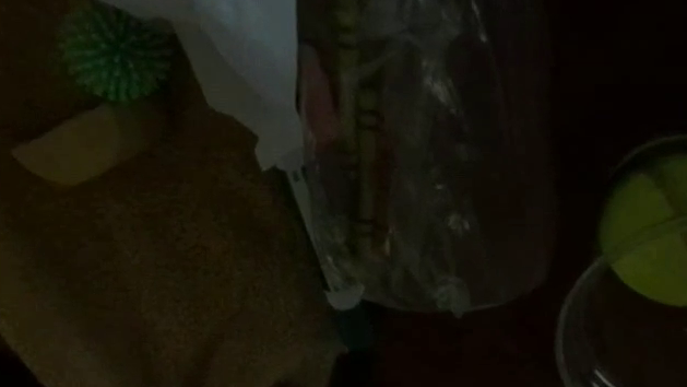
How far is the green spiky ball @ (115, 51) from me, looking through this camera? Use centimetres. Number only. 30.9
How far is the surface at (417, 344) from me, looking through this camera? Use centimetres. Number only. 38.7
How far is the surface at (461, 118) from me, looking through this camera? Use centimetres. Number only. 29.1
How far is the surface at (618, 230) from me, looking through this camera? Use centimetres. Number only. 27.4
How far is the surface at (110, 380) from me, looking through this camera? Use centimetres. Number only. 42.9
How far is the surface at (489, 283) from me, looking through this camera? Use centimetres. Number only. 32.8
